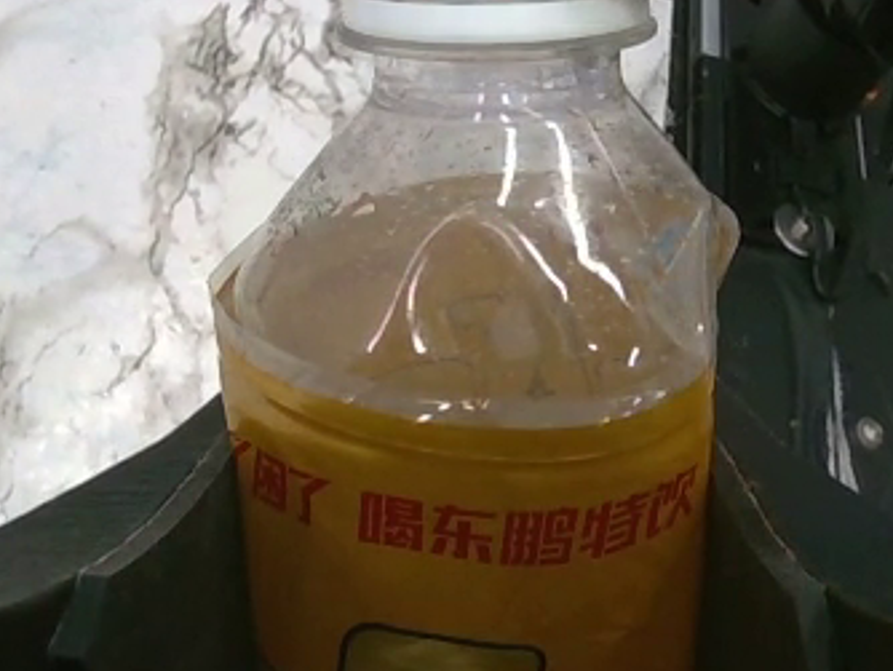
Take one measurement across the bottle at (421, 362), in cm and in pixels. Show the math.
Actual size ≈ 4.8 cm
Edges: (223, 362), (712, 362)
Size in the image = 712 − 223 = 489 px
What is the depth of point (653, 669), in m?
0.104
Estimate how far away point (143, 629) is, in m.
0.083
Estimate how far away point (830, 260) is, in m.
0.481
